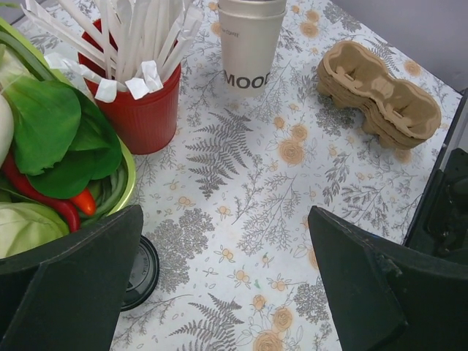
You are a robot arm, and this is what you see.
The axial distance from the jaws to the cup at <249, 36> is 27.0cm.
The off-center distance of the round black lid at <145, 270> from the gripper centerline is 10.0cm left.
The left/right displacement of the cup at <249, 36> relative to the tool tip is 2.6cm right.
As far as I can tell, the round black lid at <145, 270> is 34.8cm from the camera.
